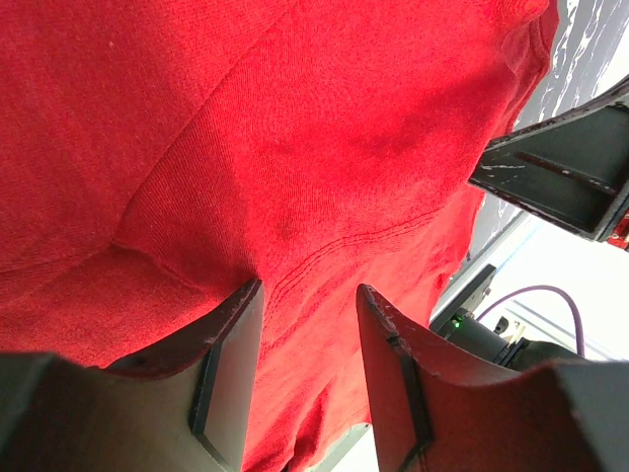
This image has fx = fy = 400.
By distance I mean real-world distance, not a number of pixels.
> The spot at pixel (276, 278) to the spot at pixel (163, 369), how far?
Roughly 3.7in
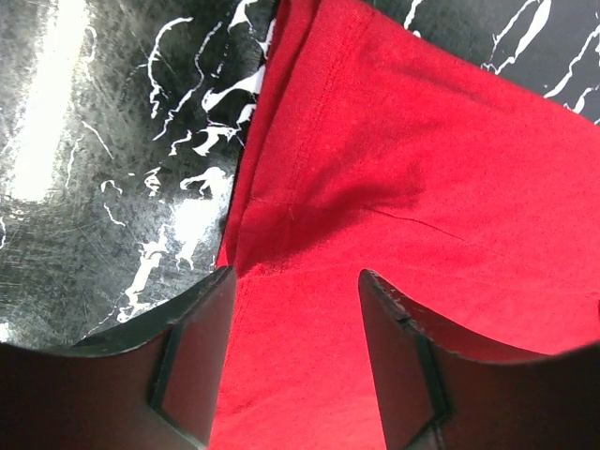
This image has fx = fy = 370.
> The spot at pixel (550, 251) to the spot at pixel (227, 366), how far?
Roughly 9.9in
